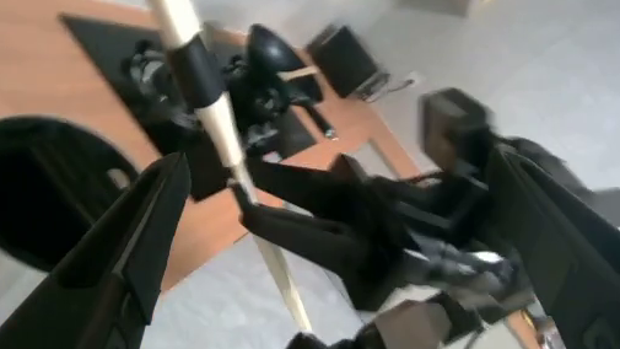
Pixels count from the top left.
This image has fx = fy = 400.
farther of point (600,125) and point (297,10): Point (600,125).
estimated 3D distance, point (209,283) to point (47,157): 1.34 m.
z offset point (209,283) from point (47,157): 1.25 m.
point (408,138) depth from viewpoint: 1.97 m.
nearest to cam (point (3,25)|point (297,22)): Point (3,25).
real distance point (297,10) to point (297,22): 0.08 m.
